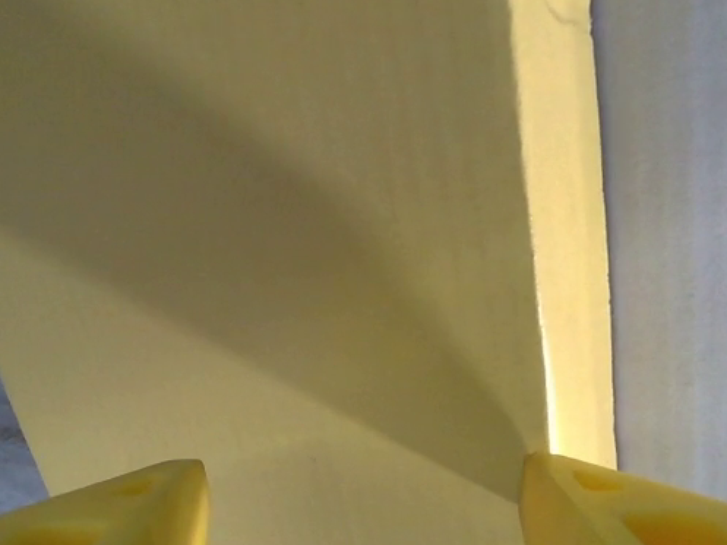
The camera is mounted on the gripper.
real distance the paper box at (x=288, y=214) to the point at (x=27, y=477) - 7.6 in
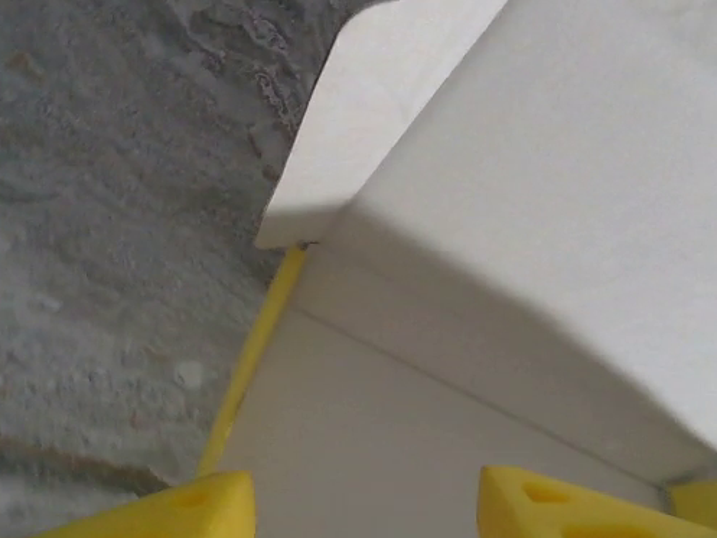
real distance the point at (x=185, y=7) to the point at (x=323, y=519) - 8.1 in
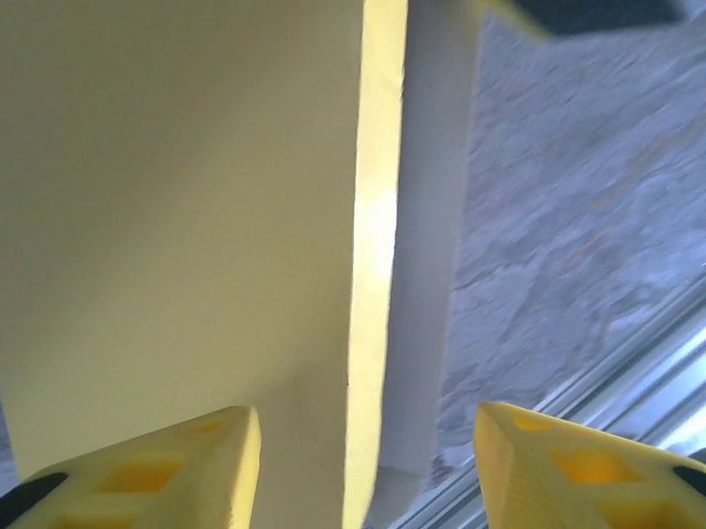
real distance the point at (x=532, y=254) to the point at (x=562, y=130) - 2.4 in
